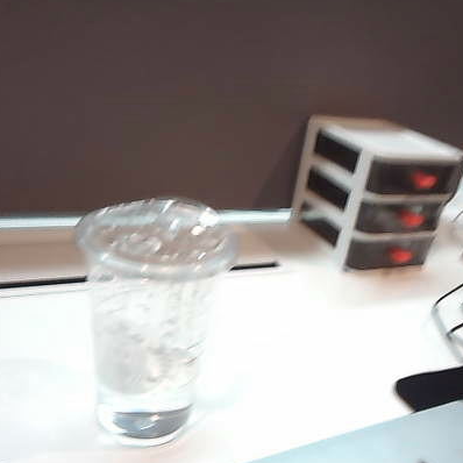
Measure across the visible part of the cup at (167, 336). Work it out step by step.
True size ~ 16.1 cm
Edges: (152, 199), (178, 433)
Size in pixels = sqrt((178 - 152)**2 + (433 - 199)**2) = 235 px
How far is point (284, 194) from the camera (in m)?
0.744
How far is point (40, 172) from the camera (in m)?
0.592
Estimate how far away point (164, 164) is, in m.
0.649
